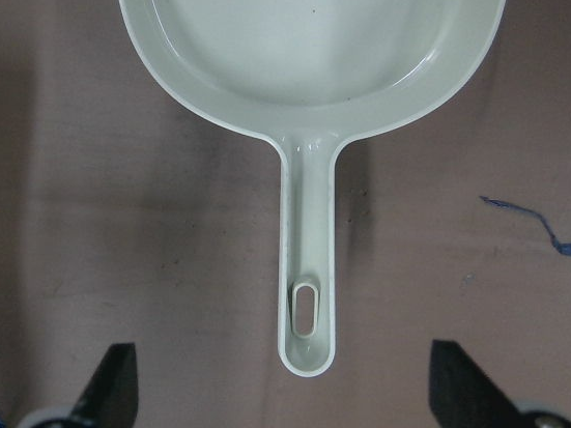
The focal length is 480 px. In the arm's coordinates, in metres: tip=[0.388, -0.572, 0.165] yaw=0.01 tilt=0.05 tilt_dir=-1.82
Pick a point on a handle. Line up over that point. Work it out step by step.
Handle: pixel (307, 274)
Going straight down, the gripper lands at: (266, 220)
Gap right in the picture ≈ 0.020 m
Gap up in the picture ≈ -0.010 m
Picture right, in the arm's axes = (cos(yaw), sin(yaw)) = (cos(0.01), sin(0.01)) = (1.000, 0.010)
Picture up, in the arm's axes = (-sin(yaw), cos(yaw)) = (-0.010, 1.000)
Move = gap right × picture right + gap up × picture up = 0.020 × (1.000, 0.010) + (-0.010) × (-0.010, 1.000) = (0.020, -0.010) m
New position = tip + move = (0.388, -0.572) + (0.020, -0.010) = (0.408, -0.582) m
Length of the move = √(0.020² + (-0.010)²) = 0.022 m
Lined up already (within 0.02 m)? 0.022 ≥ 0.02, so no
